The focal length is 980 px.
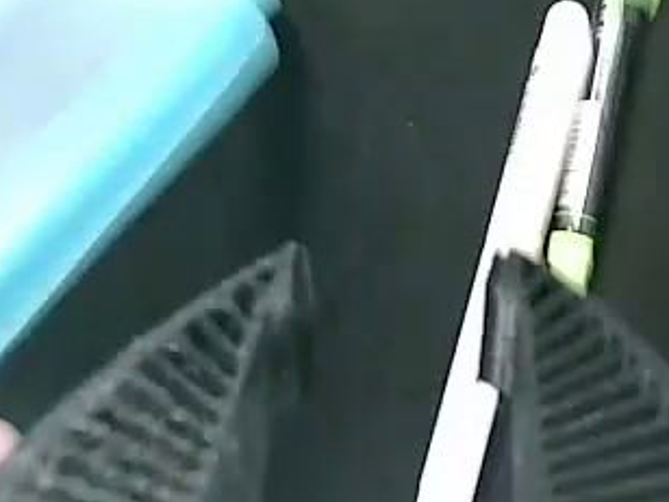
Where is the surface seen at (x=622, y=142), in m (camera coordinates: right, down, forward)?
(0.073, -0.027, 0.247)

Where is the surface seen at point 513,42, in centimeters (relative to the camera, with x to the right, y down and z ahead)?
(4.7, -5.5, 25.4)

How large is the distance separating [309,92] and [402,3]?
0.035m

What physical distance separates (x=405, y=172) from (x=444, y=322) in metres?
0.039

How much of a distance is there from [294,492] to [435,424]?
0.119ft

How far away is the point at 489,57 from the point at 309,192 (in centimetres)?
5.9

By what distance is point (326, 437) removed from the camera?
0.239 meters

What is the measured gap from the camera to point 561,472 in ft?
0.313

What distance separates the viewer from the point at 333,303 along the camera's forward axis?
24.5 centimetres

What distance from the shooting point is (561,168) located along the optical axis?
0.238 m

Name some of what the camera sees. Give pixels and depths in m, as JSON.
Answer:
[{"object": "green pen", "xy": [613, 53], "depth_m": 0.244}, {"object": "white pen", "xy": [528, 170], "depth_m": 0.235}]

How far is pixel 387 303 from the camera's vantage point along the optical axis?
24.3 centimetres

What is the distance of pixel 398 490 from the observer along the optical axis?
236 mm

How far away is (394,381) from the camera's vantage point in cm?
24.0

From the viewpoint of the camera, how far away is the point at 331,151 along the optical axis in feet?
0.828
